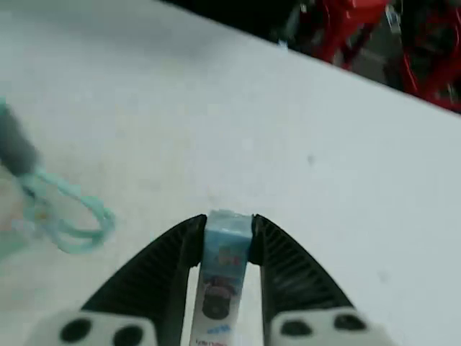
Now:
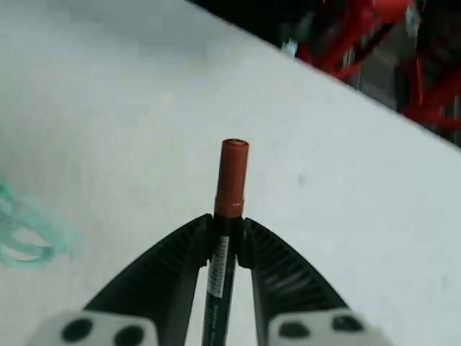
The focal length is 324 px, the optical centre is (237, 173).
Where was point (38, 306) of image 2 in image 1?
[95, 285]
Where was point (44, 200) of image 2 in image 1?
[90, 191]
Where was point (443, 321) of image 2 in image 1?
out of view
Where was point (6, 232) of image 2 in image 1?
[60, 222]
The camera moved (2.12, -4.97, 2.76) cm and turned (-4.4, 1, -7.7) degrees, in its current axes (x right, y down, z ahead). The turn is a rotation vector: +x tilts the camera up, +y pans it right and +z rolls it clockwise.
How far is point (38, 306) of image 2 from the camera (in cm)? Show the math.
Same point in image 1: (95, 285)
Lens distortion: small
Corrected for the turn = (95, 285) rotated by (4.4, -1, 7.7) degrees = (79, 239)
Disparity in y = 239 - 306 = -67 px
Pixels from centre = 239 - 173 = 66 px
Depth = (focal length * move down - pixels from centre * move ahead) / disparity = (324 * (-4.97) - 66 * 2.76) / (-67) = (-1610.28 - 182.16) / (-67) = -1792.44 / (-67) = 26.8 cm
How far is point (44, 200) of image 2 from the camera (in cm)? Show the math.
Same point in image 1: (90, 191)
Lens distortion: small
Corrected for the turn = (90, 191) rotated by (4.4, -1, 7.7) degrees = (84, 146)
Disparity in y = 146 - 200 = -54 px
Pixels from centre = 146 - 173 = -27 px
Depth = (focal length * move down - pixels from centre * move ahead) / disparity = (324 * (-4.97) - (-27) * 2.76) / (-54) = (-1610.28 - (-74.52)) / (-54) = -1535.76 / (-54) = 28.4 cm
